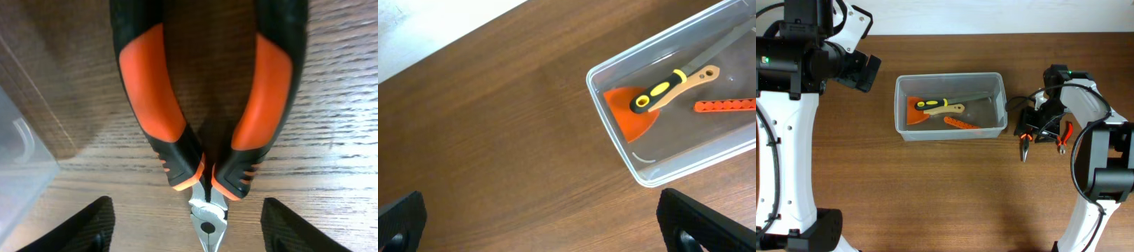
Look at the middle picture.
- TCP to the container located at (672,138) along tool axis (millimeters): 286
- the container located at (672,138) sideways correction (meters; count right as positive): 0.22
